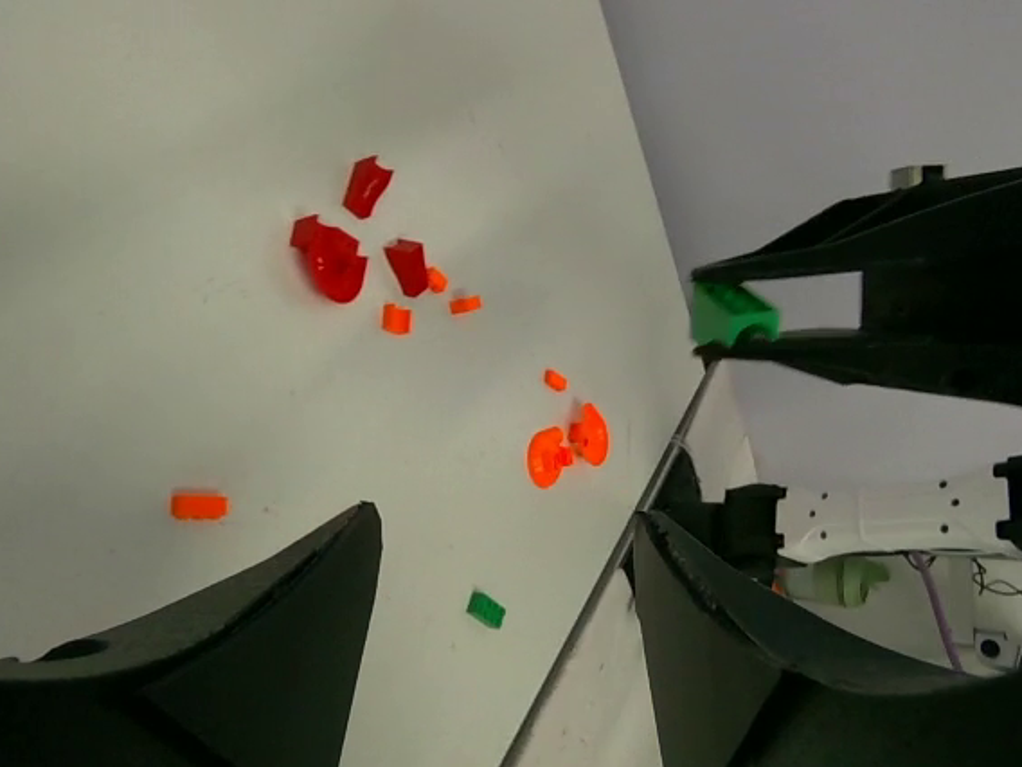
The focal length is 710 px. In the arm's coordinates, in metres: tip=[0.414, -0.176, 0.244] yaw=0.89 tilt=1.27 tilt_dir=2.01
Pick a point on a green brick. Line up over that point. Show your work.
Green brick: pixel (727, 314)
Spot straight below the gripper: (54, 525)
Gap right in the image: about 0.085 m
Gap up in the image: about 0.066 m
Image right, in the arm's axes = (cos(yaw), sin(yaw)) = (cos(0.89), sin(0.89)) = (0.629, 0.777)
Image up, in the arm's axes = (-sin(yaw), cos(yaw)) = (-0.777, 0.629)
Move = gap right * image right + gap up * image up = 0.085 * (0.629, 0.777) + 0.066 * (-0.777, 0.629) = (0.002, 0.108) m
New position = tip + move = (0.414, -0.176) + (0.002, 0.108) = (0.416, -0.068) m
Length of the move = sqrt(0.002^2 + 0.108^2) = 0.108 m
Lined up to begin with (within 0.02 m)? 0.108 >= 0.02, so no
